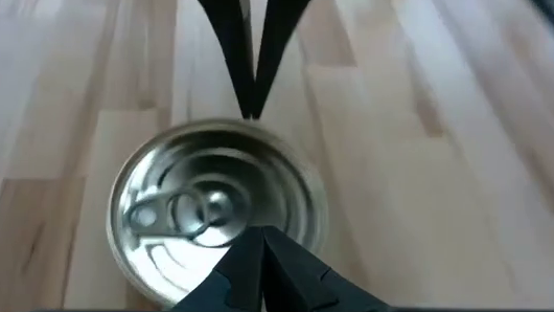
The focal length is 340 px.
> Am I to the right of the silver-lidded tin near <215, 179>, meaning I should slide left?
yes
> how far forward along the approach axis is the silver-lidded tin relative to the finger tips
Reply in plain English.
Along where the gripper points, the separation between its tips and the silver-lidded tin is 36 millimeters.
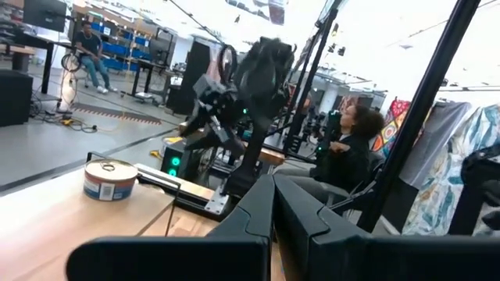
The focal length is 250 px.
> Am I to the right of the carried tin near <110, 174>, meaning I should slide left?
yes
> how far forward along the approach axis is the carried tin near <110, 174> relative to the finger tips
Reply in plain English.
Along where the gripper points, the separation between its tips and the carried tin near <110, 174> is 297 millimeters.
